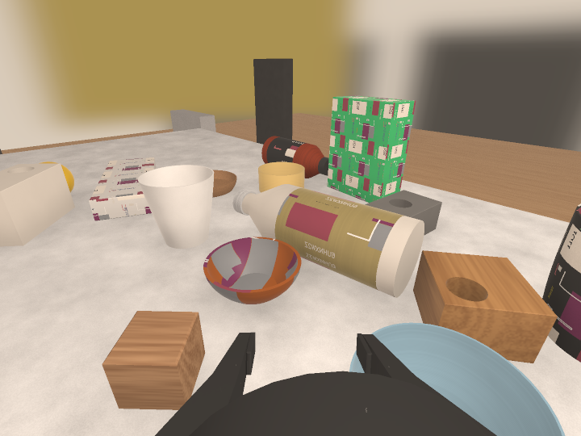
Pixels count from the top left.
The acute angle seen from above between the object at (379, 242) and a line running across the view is 38°.
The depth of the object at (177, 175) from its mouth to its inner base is 71 mm.
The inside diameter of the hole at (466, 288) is 27 mm.
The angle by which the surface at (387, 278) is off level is 85°.
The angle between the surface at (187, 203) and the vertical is 10°.
